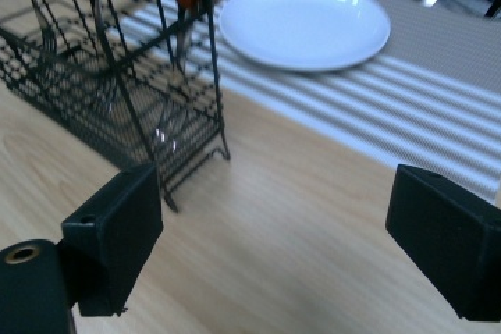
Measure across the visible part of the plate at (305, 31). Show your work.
True size ≈ 18.6 cm
Edges: (224, 36), (388, 36)
Apparent size = 388 - 224 = 164 px
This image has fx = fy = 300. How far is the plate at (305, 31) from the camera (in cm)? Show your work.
Distance = focal length × true size / apparent size = 300 × 18.6 / 164 = 34.0 cm
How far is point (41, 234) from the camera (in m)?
0.224
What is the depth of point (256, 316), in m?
0.189
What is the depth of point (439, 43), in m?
0.357
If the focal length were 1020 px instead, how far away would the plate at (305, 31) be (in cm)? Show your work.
Distance = focal length × true size / apparent size = 1020 × 18.6 / 164 = 115.7 cm
